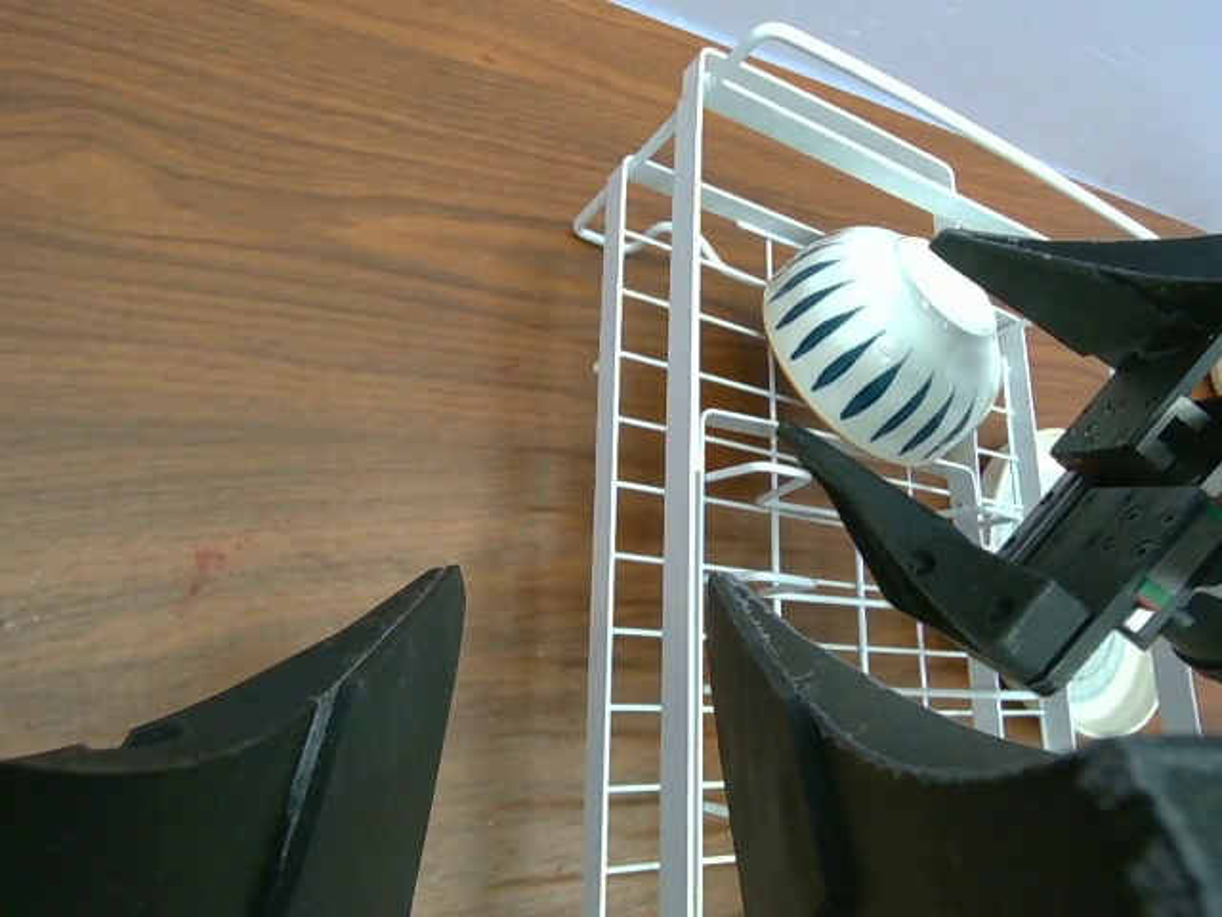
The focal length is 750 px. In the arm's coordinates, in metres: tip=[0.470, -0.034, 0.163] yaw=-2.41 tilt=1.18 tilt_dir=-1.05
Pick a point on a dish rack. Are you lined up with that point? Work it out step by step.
Dish rack: at (697, 491)
Going straight down, the gripper lands at: (412, 631)
Offset right in the picture ~ 0.057 m
Offset up in the picture ~ 0.036 m
Picture right, in the arm's axes = (cos(yaw), sin(yaw)) = (cos(-2.41), sin(-2.41)) = (-0.744, -0.668)
Picture up, in the arm's axes = (-sin(yaw), cos(yaw)) = (0.668, -0.744)
Move = offset right * picture right + offset up * picture up = 0.057 * (-0.744, -0.668) + 0.036 * (0.668, -0.744) = (-0.018, -0.065) m
New position = tip + move = (0.470, -0.034) + (-0.018, -0.065) = (0.452, -0.099) m
Length of the move = sqrt((-0.018)**2 + (-0.065)**2) = 0.067 m
Lined up (within 0.02 m)? 0.067 >= 0.02, so no
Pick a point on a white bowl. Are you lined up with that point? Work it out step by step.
White bowl: at (881, 333)
Going straight down, the gripper lands at: (412, 631)
Offset right in the picture ~ 0.144 m
Offset up in the picture ~ 0.109 m
Picture right, in the arm's axes = (cos(yaw), sin(yaw)) = (cos(-2.41), sin(-2.41)) = (-0.744, -0.668)
Picture up, in the arm's axes = (-sin(yaw), cos(yaw)) = (0.668, -0.744)
Move = offset right * picture right + offset up * picture up = 0.144 * (-0.744, -0.668) + 0.109 * (0.668, -0.744) = (-0.034, -0.177) m
New position = tip + move = (0.470, -0.034) + (-0.034, -0.177) = (0.436, -0.211) m
Length of the move = sqrt((-0.034)**2 + (-0.177)**2) = 0.180 m
Lined up (within 0.02 m)? 0.180 >= 0.02, so no
